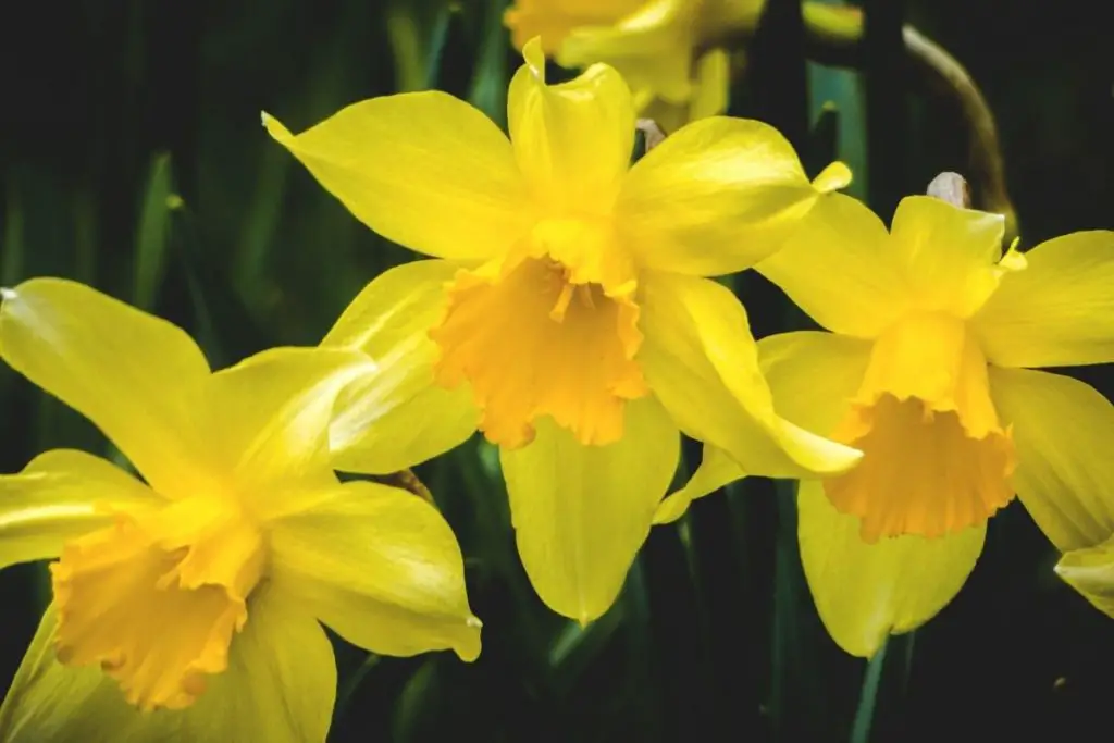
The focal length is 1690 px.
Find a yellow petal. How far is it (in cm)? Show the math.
Position in the image: (417, 172)
Opposite edges: (263, 116), (521, 212)
Apparent size = √((521 − 263)² + (212 − 116)²) = 275 px
Actual size ≈ 3.8 cm
Distance = focal length × actual size / apparent size = 1690 × 3.8 / 275 = 23.4 cm
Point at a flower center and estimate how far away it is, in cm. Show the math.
Position in the image: (925, 434)
Opposite edges: (916, 532), (936, 314)
Apparent size = √((936 − 916)² + (532 − 314)²) = 219 px
Actual size ≈ 3.1 cm
Distance = focal length × actual size / apparent size = 1690 × 3.1 / 219 = 23.9 cm
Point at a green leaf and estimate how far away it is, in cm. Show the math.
Position in the image: (153, 232)
Opposite edges: (143, 309), (164, 152)
Apparent size = √((164 − 143)² + (309 − 152)²) = 158 px
Actual size ≈ 3.3 cm
Distance = focal length × actual size / apparent size = 1690 × 3.3 / 158 = 35.3 cm
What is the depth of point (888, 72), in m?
0.28
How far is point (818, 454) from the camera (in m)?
0.22
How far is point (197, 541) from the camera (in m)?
0.24
